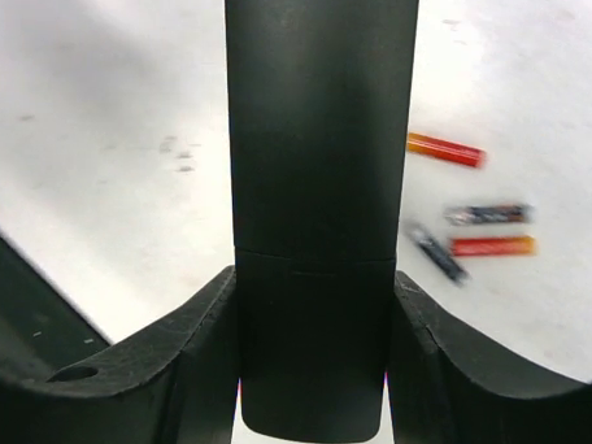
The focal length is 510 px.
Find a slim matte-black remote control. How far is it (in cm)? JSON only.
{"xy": [320, 139], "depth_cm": 11.0}
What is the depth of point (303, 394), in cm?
13.2
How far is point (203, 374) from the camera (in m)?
0.093
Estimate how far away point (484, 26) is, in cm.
26.1
